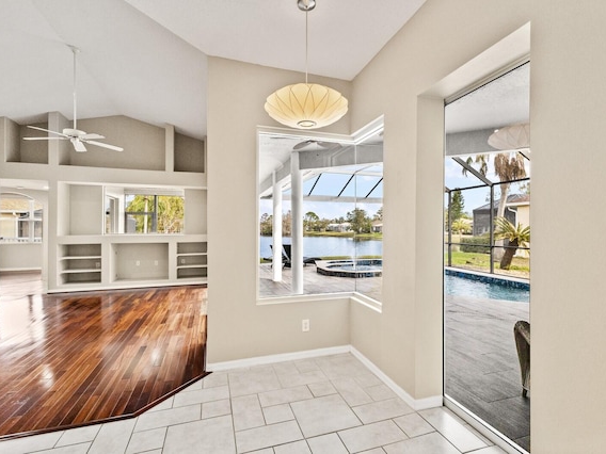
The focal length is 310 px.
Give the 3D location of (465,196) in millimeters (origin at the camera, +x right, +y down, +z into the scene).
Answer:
(1203, -224, 2243)

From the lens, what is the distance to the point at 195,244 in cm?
831

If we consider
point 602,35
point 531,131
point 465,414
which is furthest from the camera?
point 465,414

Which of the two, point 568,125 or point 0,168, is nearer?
point 568,125

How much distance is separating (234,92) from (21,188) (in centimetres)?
806

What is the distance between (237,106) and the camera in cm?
307

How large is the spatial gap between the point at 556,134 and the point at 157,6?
108 inches

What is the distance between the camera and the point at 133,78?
17.1ft

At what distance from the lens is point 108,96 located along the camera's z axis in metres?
6.33

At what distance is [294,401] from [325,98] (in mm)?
2329

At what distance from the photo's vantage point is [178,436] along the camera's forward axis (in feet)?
6.81

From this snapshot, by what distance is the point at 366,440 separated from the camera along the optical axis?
200cm

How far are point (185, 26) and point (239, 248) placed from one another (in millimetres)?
1977

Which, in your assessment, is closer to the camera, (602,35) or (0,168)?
(602,35)

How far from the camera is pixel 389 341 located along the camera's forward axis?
2691mm

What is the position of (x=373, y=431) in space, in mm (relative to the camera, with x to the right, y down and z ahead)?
(488, 1395, 2094)

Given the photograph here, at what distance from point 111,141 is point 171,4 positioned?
618 centimetres

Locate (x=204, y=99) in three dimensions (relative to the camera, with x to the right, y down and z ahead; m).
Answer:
(-1.72, -2.23, 5.46)

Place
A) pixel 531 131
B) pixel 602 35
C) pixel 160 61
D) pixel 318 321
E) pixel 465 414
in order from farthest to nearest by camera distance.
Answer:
pixel 160 61 → pixel 318 321 → pixel 465 414 → pixel 531 131 → pixel 602 35

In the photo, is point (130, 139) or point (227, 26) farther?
point (130, 139)

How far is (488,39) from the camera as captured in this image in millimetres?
1703

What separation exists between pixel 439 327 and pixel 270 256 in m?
1.78

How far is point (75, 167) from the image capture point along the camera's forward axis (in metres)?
6.85
